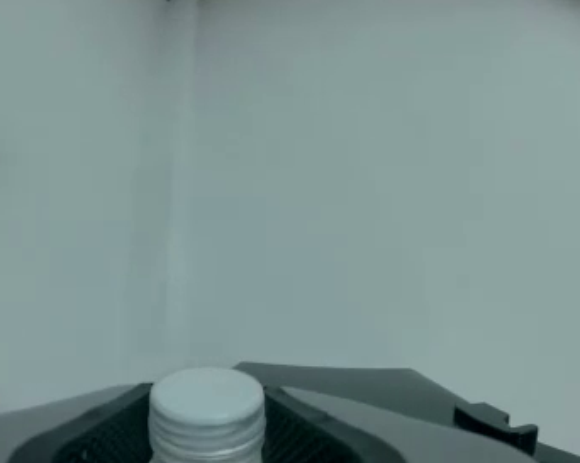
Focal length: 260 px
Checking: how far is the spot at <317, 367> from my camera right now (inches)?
20.9
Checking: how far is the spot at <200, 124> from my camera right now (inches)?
30.2
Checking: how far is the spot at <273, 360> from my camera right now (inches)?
21.7
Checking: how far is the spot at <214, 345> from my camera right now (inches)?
22.6
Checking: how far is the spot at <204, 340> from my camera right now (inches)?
22.8
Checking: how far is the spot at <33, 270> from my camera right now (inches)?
13.1
